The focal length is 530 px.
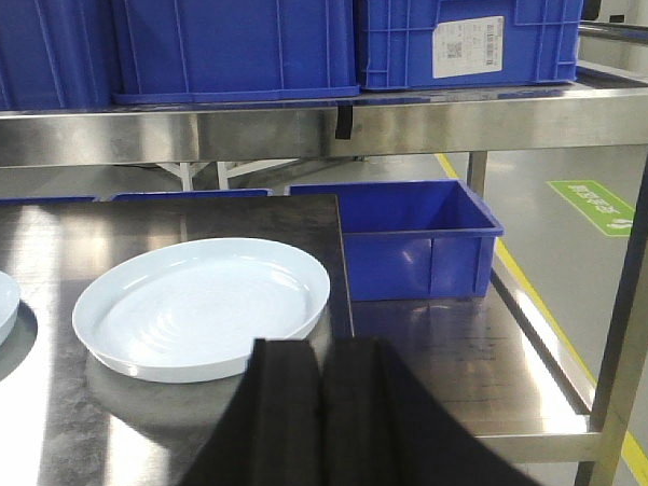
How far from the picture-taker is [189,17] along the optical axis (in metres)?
0.717

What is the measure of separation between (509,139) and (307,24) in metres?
0.318

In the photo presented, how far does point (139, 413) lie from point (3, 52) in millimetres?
538

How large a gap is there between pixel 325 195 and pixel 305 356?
0.521 metres

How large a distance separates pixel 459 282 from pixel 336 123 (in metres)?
0.651

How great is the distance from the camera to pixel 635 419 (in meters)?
1.273

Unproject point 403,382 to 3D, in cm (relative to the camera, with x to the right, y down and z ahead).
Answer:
(1.5, 2.5, 9.8)

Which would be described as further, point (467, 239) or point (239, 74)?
point (467, 239)

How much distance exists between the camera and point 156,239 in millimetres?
530

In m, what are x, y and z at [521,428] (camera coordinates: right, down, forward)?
(0.297, 0.280, 0.821)

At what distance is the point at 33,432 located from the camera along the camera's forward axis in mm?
298

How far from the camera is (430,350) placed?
3.289 feet

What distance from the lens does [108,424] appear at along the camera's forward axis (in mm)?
302

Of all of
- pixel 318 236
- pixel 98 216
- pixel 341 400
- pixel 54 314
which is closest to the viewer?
pixel 341 400

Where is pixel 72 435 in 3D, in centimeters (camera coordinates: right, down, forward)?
(-13.7, 10.6, 29.5)

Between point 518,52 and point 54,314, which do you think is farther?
point 518,52

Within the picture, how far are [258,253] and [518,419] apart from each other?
1.900ft

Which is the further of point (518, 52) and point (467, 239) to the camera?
point (467, 239)

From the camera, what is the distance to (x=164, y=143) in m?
0.602

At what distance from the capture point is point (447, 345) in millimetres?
1012

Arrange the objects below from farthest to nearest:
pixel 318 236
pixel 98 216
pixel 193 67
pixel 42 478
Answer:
pixel 193 67
pixel 98 216
pixel 318 236
pixel 42 478

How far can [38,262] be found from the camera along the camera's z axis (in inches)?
19.43

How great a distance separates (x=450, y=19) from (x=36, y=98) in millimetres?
550
